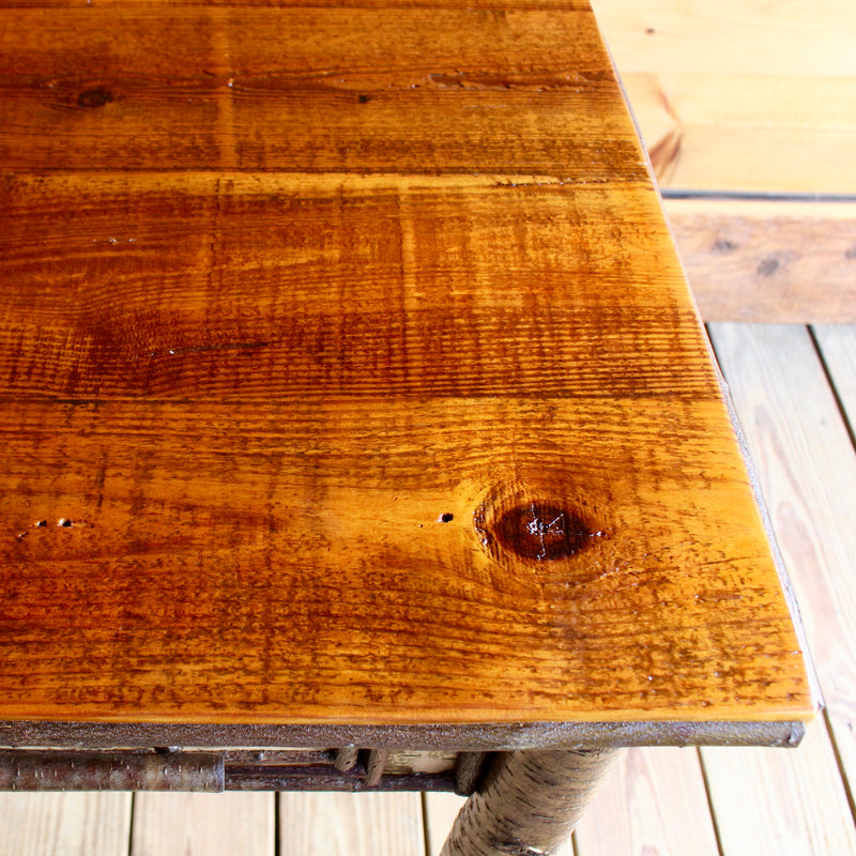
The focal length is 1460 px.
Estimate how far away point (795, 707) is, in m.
0.64
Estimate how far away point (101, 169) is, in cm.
84.6
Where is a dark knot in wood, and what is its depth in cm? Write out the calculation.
Pixel: (534, 525)
Edge pixels: (473, 518), (606, 534)
Apparent size = √((606 - 473)² + (534 - 518)²) = 134 px
Real size ≈ 6.4 cm
Distance from the camera = focal length × real size / apparent size = 1460 × 6.4 / 134 = 69.7 cm
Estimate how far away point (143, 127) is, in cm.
87.8
